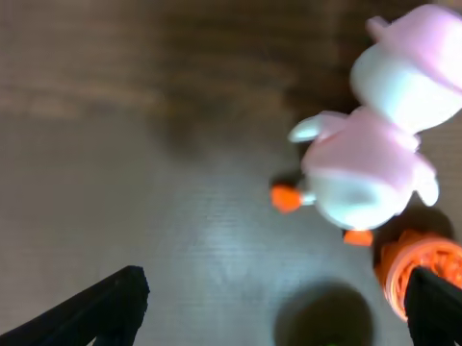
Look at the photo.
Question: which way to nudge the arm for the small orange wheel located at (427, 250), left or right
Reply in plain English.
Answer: With respect to the fingers, the small orange wheel located at (427, 250) is located on the right.

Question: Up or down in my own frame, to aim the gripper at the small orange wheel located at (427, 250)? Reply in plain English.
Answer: In the gripper frame, pointing straight at the small orange wheel located at (427, 250) requires the gripper to move down.

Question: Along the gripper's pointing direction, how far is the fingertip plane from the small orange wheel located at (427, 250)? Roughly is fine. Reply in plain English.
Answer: The approach-axis offset between the TCP and the small orange wheel located at (427, 250) is 63 millimetres.

